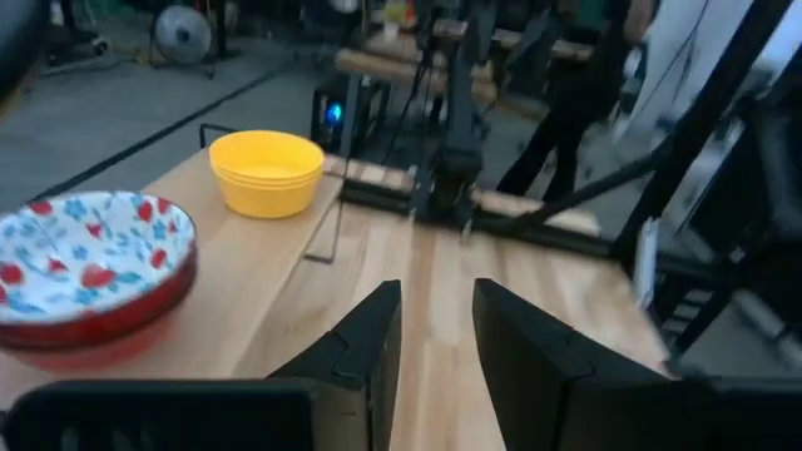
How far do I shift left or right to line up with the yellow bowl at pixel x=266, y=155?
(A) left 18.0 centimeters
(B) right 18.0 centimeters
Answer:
(A) left 18.0 centimeters
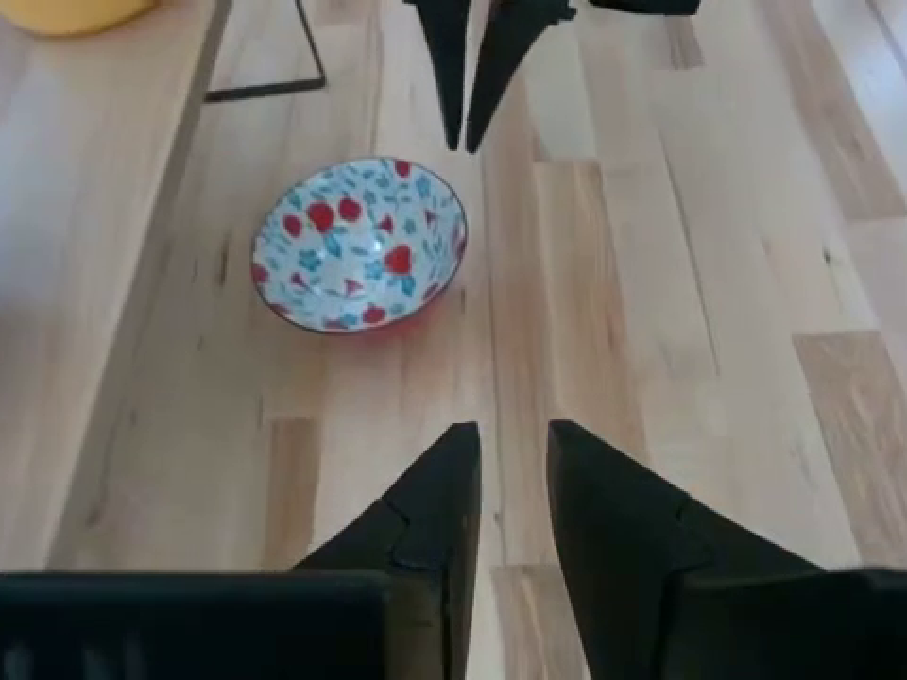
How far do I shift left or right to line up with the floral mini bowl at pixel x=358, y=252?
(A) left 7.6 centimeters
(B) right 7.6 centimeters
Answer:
(A) left 7.6 centimeters
